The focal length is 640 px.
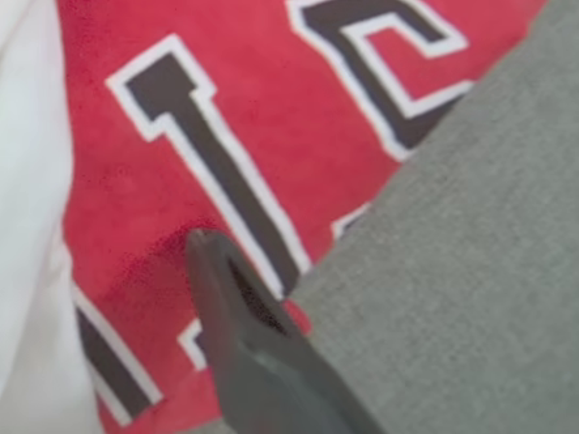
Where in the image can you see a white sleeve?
(7, 331)

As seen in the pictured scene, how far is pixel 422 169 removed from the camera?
18.6cm

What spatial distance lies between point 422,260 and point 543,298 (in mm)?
37

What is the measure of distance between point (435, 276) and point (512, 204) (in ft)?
0.102

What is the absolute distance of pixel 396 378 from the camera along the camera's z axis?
18.0 centimetres

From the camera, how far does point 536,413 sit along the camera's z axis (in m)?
0.198

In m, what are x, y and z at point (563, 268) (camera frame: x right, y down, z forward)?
(0.070, 0.013, 0.204)

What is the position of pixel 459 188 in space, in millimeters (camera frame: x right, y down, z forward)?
(42, -8, 191)

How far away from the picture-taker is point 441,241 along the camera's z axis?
0.188 m

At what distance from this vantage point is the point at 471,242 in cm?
19.2

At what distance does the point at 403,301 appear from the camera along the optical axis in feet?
0.595

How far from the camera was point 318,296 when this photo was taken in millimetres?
170

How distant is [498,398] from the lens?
19.3 centimetres

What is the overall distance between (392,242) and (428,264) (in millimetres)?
11
